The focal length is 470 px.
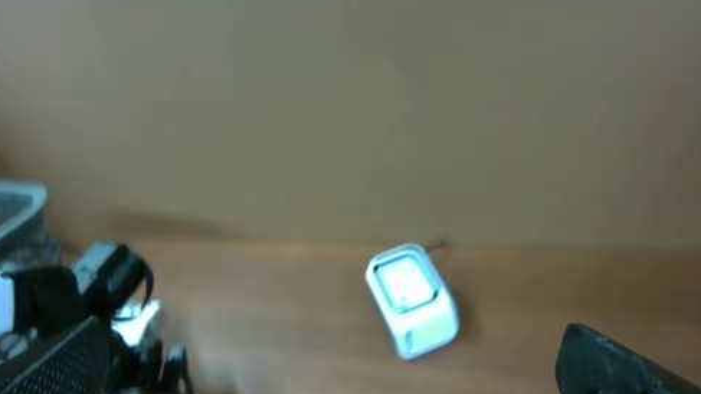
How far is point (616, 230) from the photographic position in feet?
2.354

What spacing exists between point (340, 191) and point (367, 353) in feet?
0.872

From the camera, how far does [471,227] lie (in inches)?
30.74

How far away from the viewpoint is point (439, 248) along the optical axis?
822 millimetres

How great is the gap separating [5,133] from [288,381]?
78.3 centimetres

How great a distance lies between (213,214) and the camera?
0.914 meters

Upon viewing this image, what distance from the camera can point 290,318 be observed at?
752 millimetres

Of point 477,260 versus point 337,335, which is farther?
point 477,260

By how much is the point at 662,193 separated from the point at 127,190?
0.932 m

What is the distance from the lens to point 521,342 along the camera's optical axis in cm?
64.2

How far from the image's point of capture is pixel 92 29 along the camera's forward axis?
71.6 centimetres

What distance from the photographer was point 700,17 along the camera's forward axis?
522 millimetres

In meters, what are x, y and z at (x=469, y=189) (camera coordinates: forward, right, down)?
(0.733, 0.185, -0.013)

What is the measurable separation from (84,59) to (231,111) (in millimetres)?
271

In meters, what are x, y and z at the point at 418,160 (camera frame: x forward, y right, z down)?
(0.722, 0.103, -0.057)

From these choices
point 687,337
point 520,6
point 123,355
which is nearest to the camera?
point 123,355

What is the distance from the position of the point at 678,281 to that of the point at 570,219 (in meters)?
0.161

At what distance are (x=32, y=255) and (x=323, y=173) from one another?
44.5cm

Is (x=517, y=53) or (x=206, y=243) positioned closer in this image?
(x=517, y=53)

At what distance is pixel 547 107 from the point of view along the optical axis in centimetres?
62.4

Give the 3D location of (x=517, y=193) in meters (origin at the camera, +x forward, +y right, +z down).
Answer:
(0.718, 0.252, -0.006)

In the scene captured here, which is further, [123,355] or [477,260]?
[477,260]

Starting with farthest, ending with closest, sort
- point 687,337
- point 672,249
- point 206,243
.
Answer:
point 206,243 → point 672,249 → point 687,337
